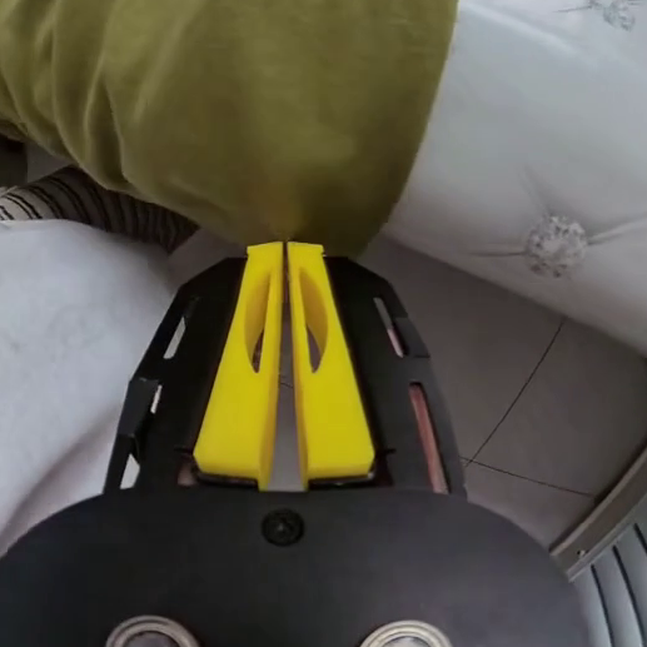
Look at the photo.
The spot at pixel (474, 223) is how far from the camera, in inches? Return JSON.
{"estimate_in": 5.8}

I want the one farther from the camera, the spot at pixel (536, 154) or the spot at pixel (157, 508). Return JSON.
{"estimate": "spot at pixel (536, 154)"}

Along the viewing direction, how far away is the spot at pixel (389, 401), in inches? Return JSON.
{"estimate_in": 3.0}

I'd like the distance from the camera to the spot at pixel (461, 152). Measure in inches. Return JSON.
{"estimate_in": 5.1}

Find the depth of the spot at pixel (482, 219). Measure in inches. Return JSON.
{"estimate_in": 5.6}

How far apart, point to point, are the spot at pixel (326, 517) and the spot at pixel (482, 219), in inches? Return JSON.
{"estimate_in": 5.4}

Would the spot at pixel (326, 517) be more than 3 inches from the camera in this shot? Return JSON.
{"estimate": false}

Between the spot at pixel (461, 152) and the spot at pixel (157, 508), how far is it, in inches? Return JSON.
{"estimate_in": 6.0}

